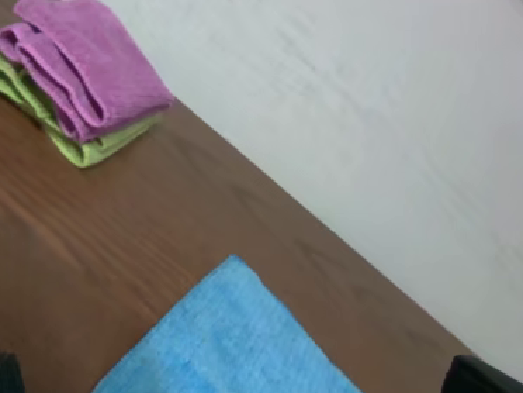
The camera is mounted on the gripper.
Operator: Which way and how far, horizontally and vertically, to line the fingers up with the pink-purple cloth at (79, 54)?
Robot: 11.2 centimetres to the left and 3.0 centimetres up should do it.
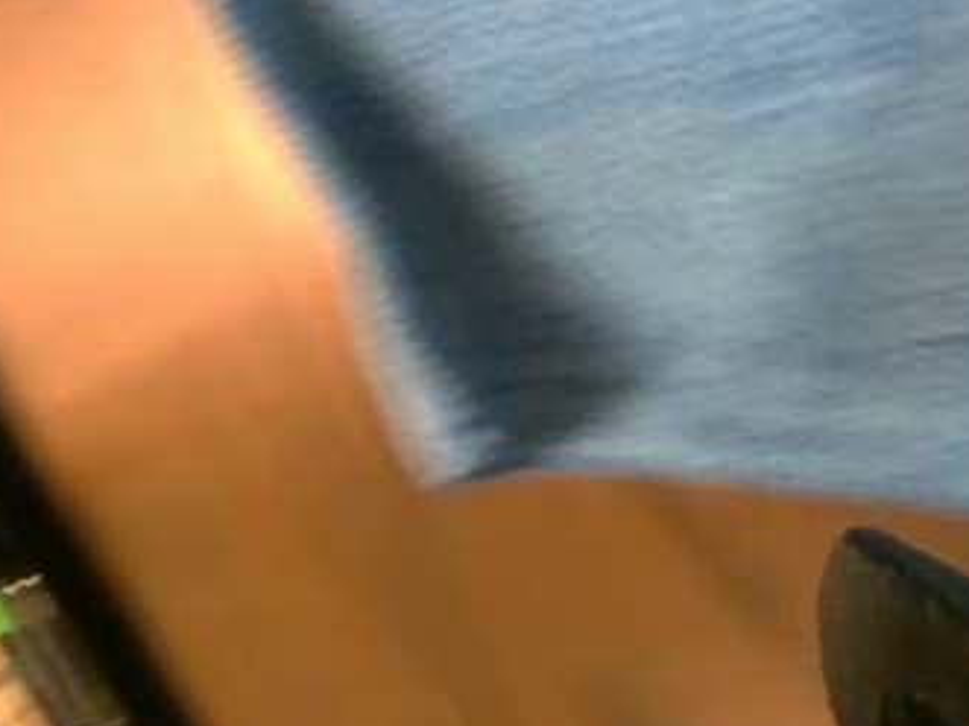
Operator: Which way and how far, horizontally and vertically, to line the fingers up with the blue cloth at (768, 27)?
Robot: 5.7 centimetres to the right and 4.6 centimetres up should do it.
